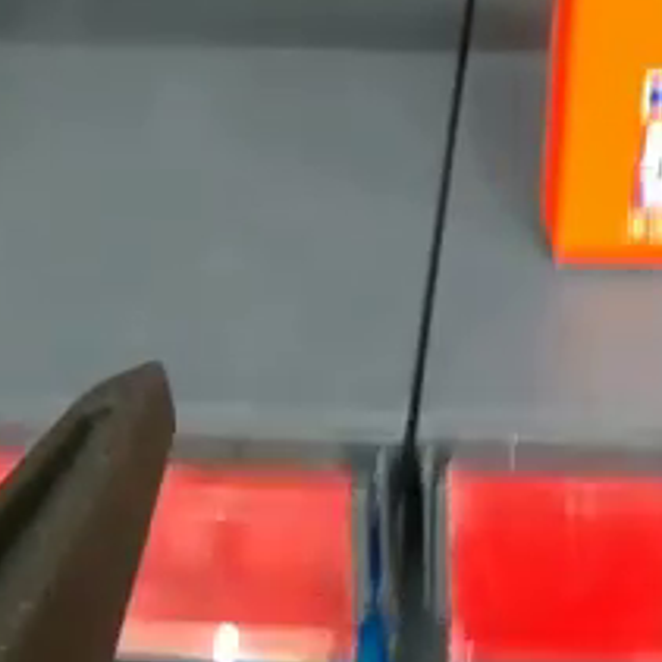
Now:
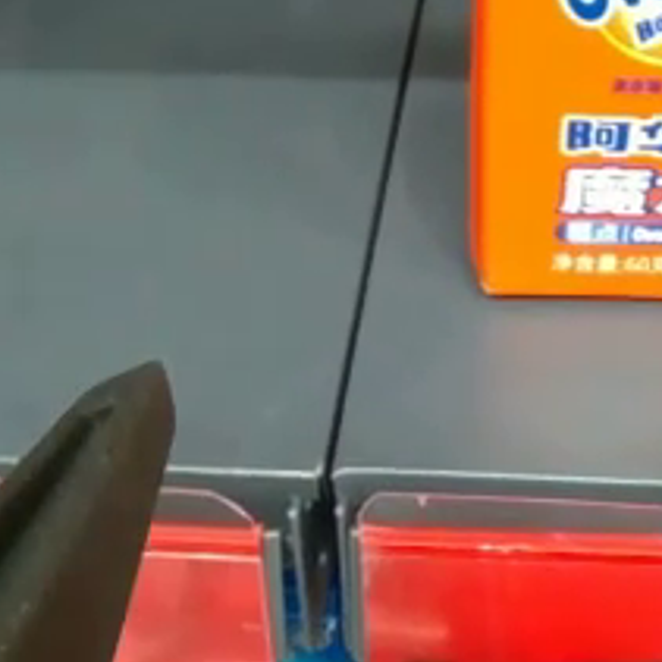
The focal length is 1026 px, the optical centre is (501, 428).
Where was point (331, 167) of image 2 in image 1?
[395, 137]
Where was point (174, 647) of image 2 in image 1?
[256, 608]
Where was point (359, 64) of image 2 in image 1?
[419, 36]
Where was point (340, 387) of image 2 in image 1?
[417, 350]
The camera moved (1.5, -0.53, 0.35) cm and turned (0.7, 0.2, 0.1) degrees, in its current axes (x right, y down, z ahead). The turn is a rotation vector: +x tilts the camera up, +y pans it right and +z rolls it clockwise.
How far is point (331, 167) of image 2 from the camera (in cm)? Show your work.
Match in image 1: (395, 137)
Lens distortion: small
With the camera's turn undone = (395, 137) rotated by (-0.7, -0.2, -0.1) degrees = (391, 151)
Shift in x = 391 - 331 = 60 px
Pixels from centre = 391 - 501 = -110 px
Depth = (focal length × move right - pixels from centre × move ahead) / shift = (1026 × 1.5 - (-110) × 0.35) / 60 = (1539 - (-38.5)) / 60 = 1577.5 / 60 = 26.3 cm
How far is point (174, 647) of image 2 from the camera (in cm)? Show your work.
Match in image 1: (256, 608)
Lens distortion: small
With the camera's turn undone = (256, 608) rotated by (-0.7, -0.2, -0.1) degrees = (252, 622)
Shift in x = 252 - 174 = 78 px
Pixels from centre = 252 - 501 = -249 px
Depth = (focal length × move right - pixels from centre × move ahead) / shift = (1026 × 1.5 - (-249) × 0.35) / 78 = (1539 - (-87.15)) / 78 = 1626.15 / 78 = 20.8 cm
